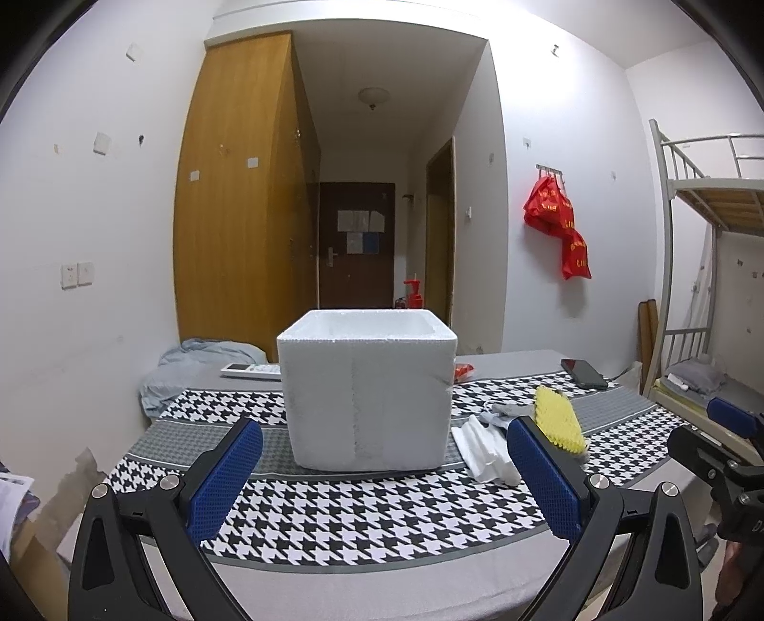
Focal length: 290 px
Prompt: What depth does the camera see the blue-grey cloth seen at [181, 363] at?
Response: 1.213 m.

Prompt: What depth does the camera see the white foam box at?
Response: 0.284 m.

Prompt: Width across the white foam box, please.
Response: 0.171 m.

